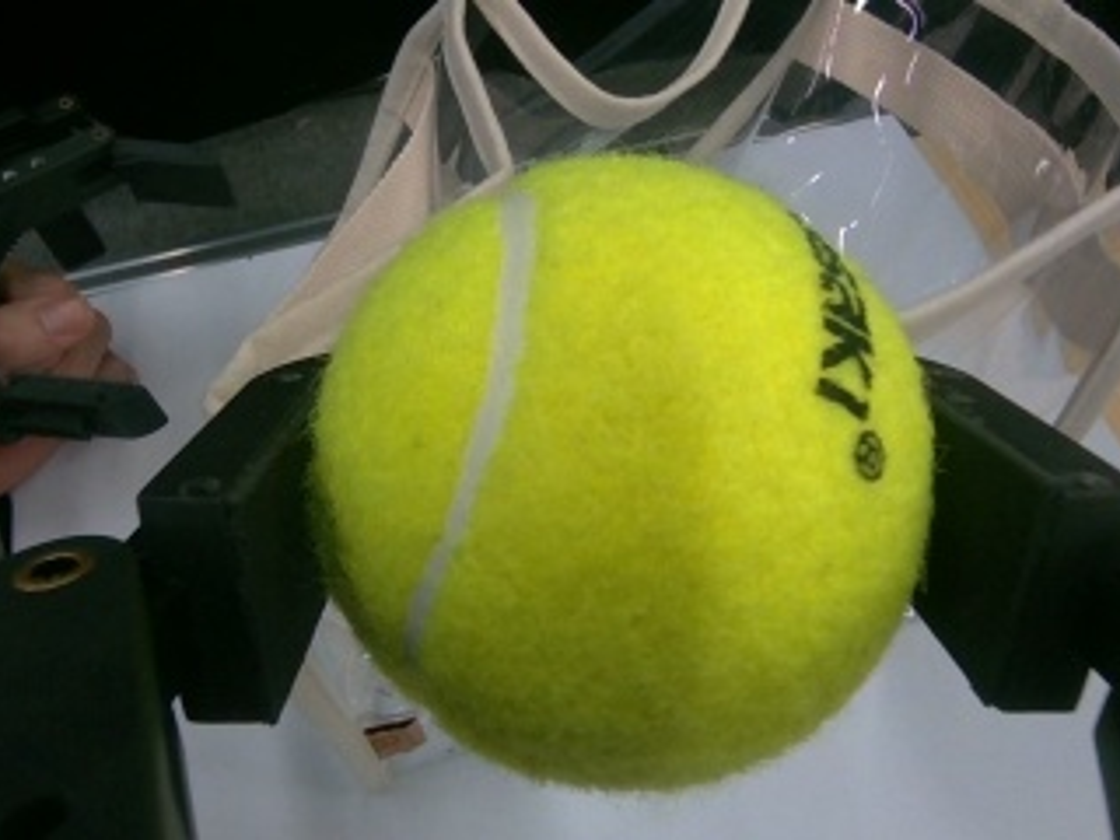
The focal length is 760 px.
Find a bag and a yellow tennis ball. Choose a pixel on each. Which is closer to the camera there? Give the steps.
Bag: pixel (960, 131), depth ≈ 27.9 cm
Yellow tennis ball: pixel (624, 428), depth ≈ 6.5 cm
Depths: 6.5 < 27.9
Closer to the camera: yellow tennis ball
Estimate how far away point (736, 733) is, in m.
0.068
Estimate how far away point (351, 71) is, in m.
1.213
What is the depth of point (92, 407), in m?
0.226
